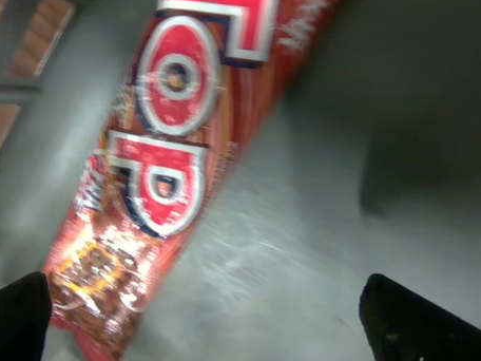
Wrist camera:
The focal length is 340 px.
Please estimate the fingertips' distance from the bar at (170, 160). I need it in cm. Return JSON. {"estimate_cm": 3.9}
